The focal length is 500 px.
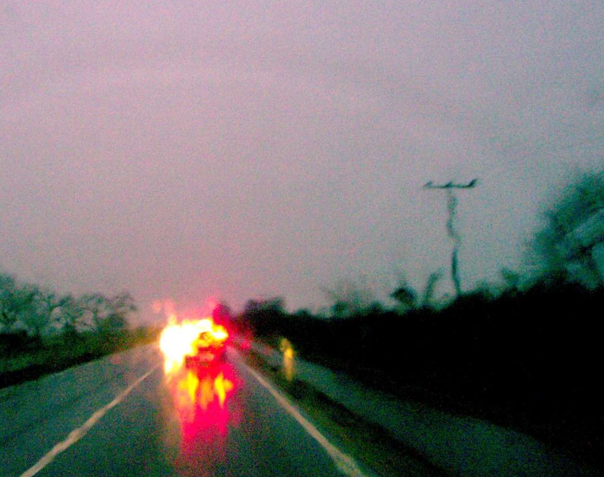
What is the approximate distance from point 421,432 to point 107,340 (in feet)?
135

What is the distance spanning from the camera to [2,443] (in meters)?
5.61

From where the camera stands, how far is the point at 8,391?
11.5 meters

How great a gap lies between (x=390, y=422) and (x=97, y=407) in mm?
5079

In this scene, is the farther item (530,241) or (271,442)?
(530,241)

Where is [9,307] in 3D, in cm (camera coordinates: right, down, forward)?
(-3556, 783, 5464)

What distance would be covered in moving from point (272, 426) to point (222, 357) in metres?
13.0

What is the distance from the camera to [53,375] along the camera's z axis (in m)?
15.1

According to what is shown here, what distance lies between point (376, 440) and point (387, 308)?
44.9 feet

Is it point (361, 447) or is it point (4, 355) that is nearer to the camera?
point (361, 447)

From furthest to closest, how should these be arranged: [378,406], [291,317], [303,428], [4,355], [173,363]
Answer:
[291,317], [4,355], [173,363], [378,406], [303,428]

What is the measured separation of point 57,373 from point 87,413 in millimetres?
10241

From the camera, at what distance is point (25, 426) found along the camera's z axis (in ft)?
22.3

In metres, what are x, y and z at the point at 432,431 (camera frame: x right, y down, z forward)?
(1.93, 2.89, 7.72)

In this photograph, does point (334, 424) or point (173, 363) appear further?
point (173, 363)

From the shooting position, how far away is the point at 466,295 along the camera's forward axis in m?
47.4

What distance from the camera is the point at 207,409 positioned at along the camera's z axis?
1896 centimetres

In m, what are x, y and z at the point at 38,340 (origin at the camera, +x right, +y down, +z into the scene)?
(-14.70, 5.43, 25.10)

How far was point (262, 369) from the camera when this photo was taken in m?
16.5

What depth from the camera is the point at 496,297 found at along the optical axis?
44341 mm

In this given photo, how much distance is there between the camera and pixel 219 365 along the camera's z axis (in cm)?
1994

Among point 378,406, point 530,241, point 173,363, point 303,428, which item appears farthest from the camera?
point 530,241

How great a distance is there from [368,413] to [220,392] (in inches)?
469
